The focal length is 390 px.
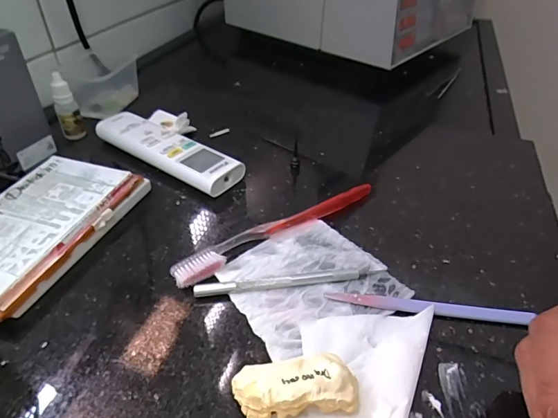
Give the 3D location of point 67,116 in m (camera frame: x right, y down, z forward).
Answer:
(-0.245, -0.107, 0.458)

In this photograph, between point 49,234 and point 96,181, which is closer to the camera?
point 49,234

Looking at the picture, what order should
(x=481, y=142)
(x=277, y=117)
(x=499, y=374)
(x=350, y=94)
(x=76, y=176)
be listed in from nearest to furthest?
1. (x=499, y=374)
2. (x=76, y=176)
3. (x=481, y=142)
4. (x=350, y=94)
5. (x=277, y=117)

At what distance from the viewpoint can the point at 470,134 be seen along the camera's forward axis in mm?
463

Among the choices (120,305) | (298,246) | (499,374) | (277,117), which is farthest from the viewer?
(277,117)

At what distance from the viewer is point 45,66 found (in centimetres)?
53.9

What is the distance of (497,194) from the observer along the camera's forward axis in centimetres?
36.7

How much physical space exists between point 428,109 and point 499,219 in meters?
0.33

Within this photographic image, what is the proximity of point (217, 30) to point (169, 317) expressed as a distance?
71.1 centimetres

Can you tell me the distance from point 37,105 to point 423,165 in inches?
15.62

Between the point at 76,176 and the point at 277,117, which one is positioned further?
the point at 277,117

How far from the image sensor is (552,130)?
1.19m

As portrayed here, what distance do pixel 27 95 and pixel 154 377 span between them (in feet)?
1.04

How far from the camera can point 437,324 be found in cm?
25.9

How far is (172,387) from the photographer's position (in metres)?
0.23

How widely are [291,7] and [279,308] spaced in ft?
1.91

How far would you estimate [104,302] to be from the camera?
0.885 ft

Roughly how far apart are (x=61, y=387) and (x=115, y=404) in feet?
0.11

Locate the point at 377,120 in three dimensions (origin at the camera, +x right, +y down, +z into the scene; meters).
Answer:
(0.162, -0.145, 0.649)

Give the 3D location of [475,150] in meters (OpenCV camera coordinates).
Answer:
(0.212, -0.063, 0.426)

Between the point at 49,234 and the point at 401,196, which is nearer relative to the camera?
the point at 49,234

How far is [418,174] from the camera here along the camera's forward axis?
0.39 meters

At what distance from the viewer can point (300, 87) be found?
0.72 metres
